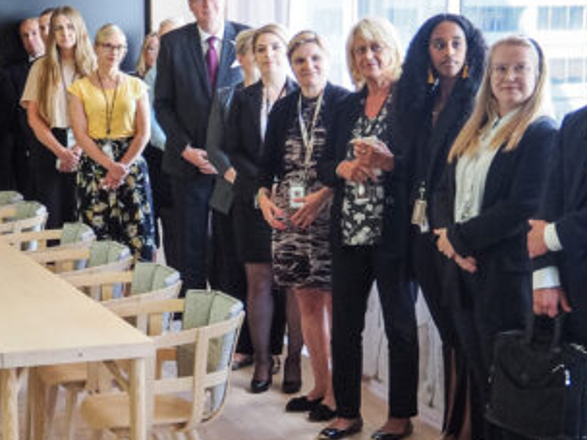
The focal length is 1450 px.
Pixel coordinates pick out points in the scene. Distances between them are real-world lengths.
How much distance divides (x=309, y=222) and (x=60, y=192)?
3806mm

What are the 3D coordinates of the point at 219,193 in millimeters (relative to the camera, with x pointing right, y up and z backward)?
(-437, 153, -8530)

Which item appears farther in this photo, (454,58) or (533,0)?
(533,0)

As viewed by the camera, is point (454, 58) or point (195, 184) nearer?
point (454, 58)

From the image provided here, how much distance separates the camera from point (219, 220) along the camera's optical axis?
878cm

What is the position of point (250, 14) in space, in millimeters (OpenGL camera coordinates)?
(-351, 1648, -11701)

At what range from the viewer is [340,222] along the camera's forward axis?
706 centimetres

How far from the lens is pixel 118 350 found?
4727mm

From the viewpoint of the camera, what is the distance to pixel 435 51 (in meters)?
6.47

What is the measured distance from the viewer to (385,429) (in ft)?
23.6

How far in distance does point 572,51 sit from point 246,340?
252cm

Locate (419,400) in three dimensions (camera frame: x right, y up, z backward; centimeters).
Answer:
(67, -96, -781)

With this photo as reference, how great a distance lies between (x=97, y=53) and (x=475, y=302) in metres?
4.05

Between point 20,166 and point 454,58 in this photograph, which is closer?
point 454,58

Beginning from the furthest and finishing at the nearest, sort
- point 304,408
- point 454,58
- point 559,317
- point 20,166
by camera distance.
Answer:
1. point 20,166
2. point 304,408
3. point 454,58
4. point 559,317

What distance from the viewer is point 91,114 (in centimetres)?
895

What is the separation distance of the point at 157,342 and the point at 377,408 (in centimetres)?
334

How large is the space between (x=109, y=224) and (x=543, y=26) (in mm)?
2830

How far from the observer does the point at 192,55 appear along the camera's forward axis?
8916 mm

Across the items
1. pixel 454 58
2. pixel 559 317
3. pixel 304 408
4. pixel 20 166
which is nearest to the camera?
pixel 559 317

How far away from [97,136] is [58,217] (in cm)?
196

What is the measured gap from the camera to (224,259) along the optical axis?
345 inches

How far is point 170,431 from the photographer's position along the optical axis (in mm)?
5518
